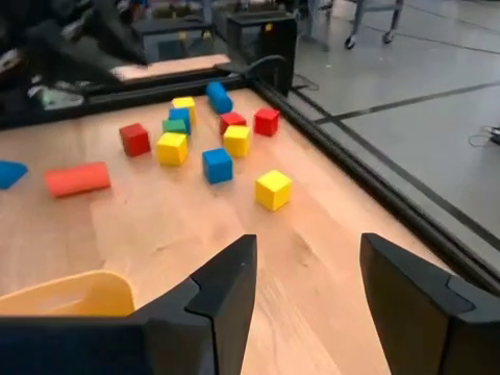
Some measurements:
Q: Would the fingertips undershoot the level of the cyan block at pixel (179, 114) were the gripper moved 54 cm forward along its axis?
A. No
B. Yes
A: A.
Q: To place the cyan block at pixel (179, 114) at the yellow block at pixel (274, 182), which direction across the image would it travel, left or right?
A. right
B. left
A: A.
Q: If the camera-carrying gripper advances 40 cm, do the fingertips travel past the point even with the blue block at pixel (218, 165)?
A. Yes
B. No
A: A.
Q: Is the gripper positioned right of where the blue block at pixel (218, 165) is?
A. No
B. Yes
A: B.
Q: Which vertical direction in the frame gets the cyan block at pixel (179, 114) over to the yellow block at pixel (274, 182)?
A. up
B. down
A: B.
